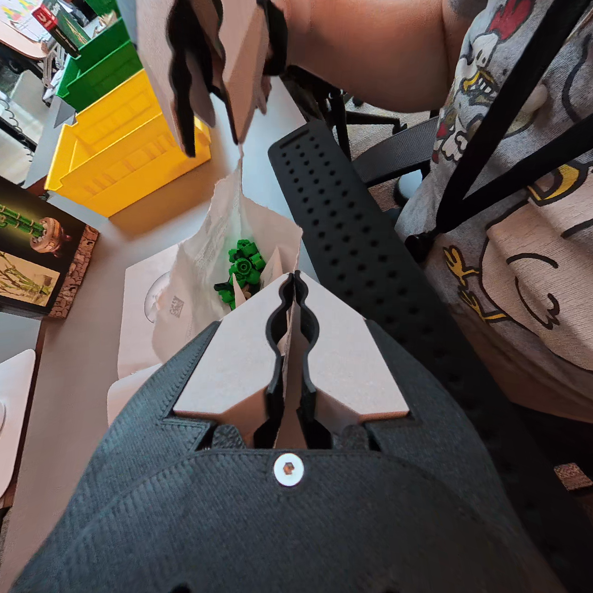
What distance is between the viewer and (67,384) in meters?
0.385

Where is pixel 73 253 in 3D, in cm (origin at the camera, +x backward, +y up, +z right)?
(-46.6, 8.0, -41.8)

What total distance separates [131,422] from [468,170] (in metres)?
0.236

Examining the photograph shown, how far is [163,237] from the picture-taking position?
0.439 metres

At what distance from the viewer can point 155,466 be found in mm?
54

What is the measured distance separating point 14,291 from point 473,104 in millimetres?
623

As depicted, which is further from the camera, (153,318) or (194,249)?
(153,318)

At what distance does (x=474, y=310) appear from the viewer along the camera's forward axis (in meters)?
0.225

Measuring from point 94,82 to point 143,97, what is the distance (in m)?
0.164

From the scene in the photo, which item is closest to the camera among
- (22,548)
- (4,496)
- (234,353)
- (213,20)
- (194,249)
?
(234,353)

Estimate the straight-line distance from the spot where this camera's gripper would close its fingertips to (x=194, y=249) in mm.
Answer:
136

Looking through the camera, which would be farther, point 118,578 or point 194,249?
point 194,249

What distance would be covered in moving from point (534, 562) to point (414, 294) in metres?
0.218

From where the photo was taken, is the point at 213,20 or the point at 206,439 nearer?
the point at 206,439

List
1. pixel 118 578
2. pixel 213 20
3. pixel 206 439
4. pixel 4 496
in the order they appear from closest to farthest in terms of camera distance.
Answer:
pixel 118 578, pixel 206 439, pixel 213 20, pixel 4 496

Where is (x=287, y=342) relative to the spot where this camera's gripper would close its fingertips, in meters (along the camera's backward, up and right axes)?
(-0.034, -0.049, -0.006)

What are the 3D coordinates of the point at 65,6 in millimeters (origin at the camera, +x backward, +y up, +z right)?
(-942, 1098, -877)

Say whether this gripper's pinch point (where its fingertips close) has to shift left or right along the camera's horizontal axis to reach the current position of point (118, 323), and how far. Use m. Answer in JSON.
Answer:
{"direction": "left", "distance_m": 0.284}

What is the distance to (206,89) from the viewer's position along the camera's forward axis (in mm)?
179

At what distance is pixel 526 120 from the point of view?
0.513 feet

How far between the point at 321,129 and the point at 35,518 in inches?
25.58

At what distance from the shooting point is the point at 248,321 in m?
0.096

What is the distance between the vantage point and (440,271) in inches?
9.91

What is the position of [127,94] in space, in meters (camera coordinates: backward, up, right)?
(-0.510, 0.415, -0.347)

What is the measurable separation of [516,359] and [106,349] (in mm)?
514

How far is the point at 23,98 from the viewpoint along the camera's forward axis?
3704 mm

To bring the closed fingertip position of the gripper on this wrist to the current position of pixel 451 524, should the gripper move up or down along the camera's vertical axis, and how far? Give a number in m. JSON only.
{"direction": "down", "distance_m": 0.054}
